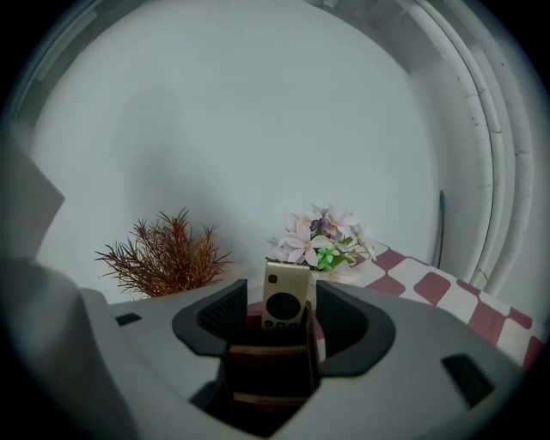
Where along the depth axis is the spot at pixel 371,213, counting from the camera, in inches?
14.1 inches

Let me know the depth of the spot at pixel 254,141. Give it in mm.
263 millimeters

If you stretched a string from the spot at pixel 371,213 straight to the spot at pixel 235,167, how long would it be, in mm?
410 millimeters

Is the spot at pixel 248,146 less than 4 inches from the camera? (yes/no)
no

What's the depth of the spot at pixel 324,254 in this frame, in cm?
17.9 centimeters

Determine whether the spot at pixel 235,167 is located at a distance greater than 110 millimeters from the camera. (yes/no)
yes

